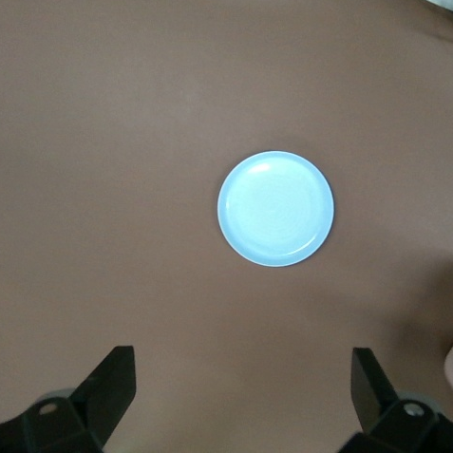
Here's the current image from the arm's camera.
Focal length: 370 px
With the gripper opened to 9.7 centimeters, will the light blue plate fit between the fingers? (Y/N)
N

What's the range from the camera to the light blue plate in centimeters?
It's roughly 60.4 centimeters from the lens.

